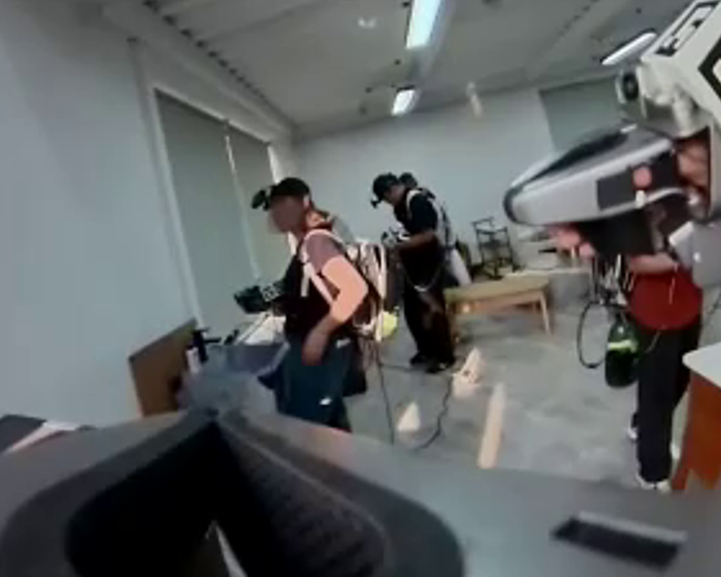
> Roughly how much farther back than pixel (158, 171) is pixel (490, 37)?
It's 1.73 m deeper.
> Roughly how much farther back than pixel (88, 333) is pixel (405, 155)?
It's 3.30 m deeper.
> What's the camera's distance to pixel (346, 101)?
The camera is 4.17 m from pixel (346, 101).
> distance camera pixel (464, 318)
The depth is 4.28 m.
